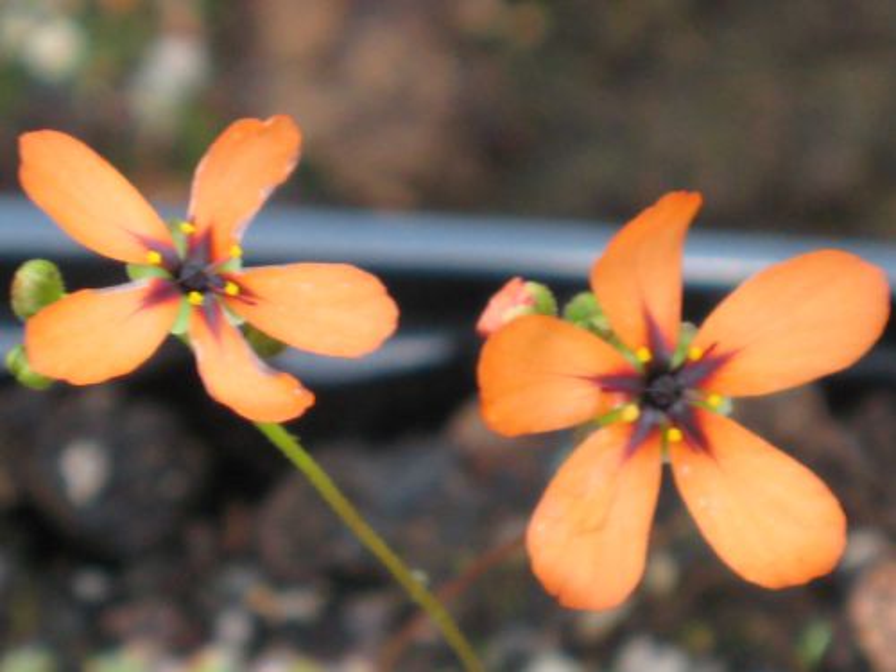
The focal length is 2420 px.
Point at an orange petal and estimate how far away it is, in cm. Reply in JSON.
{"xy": [796, 323], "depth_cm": 11.6}
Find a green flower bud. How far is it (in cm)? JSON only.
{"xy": [36, 287], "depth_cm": 11.7}
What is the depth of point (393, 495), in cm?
17.1
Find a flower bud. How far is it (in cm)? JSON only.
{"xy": [515, 305], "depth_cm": 11.6}
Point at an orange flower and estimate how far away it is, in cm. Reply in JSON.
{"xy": [680, 411], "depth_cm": 11.9}
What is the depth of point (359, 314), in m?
0.116
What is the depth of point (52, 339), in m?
0.113
